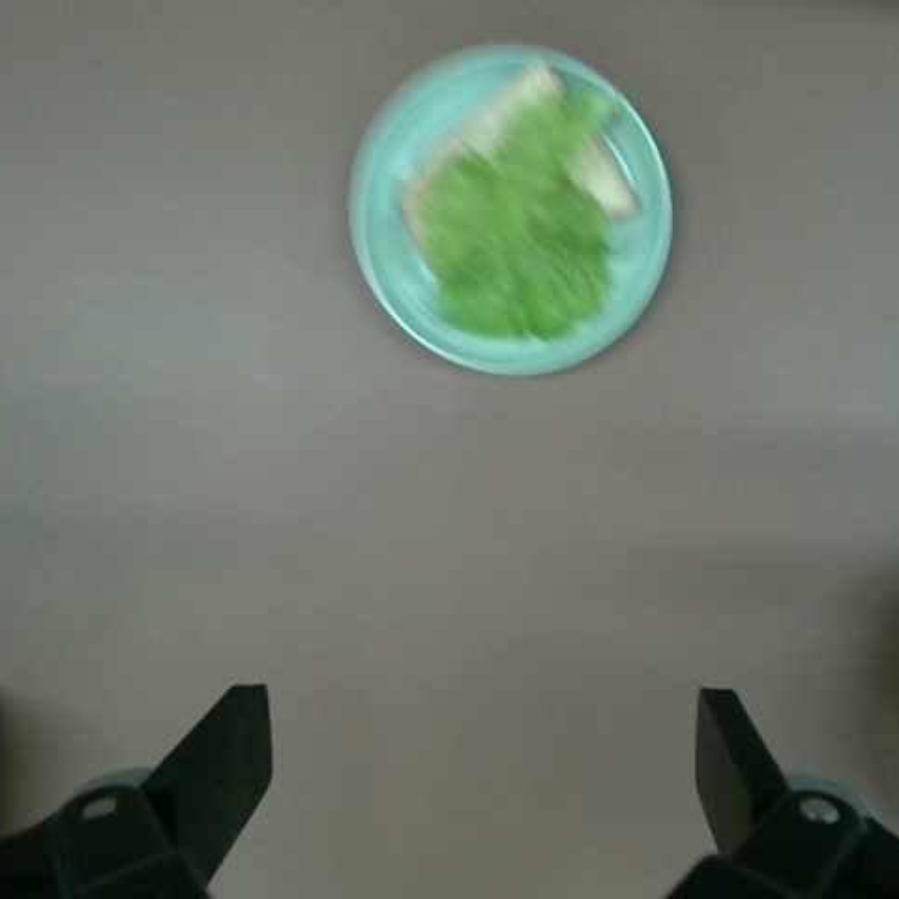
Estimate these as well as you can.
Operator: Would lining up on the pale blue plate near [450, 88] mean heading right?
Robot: no
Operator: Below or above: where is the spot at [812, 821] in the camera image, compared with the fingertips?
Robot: below
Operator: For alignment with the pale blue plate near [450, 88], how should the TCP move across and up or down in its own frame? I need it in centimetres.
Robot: left by 3.9; up by 26.5
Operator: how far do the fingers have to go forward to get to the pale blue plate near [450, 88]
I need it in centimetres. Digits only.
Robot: 30.9
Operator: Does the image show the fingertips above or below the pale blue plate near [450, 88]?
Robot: below
